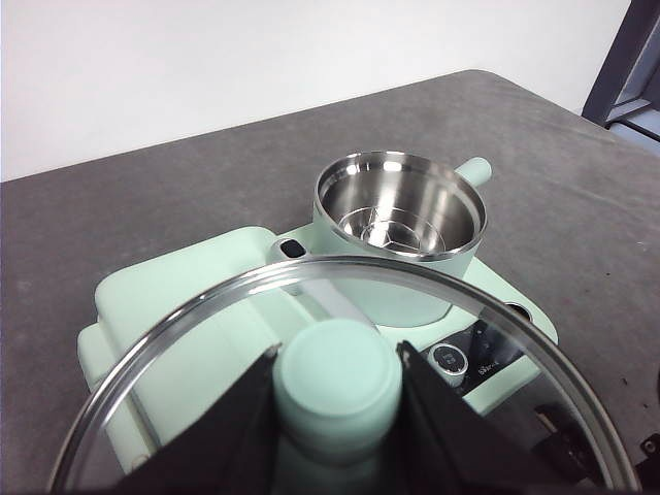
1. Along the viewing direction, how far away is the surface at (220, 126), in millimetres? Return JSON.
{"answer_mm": 747}
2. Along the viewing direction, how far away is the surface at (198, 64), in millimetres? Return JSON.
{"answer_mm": 667}
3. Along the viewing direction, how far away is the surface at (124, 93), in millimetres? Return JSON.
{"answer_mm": 629}
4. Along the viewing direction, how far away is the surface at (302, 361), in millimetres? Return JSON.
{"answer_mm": 109}
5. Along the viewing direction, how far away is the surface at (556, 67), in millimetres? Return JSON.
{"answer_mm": 1254}
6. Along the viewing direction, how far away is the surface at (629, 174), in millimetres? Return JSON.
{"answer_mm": 778}
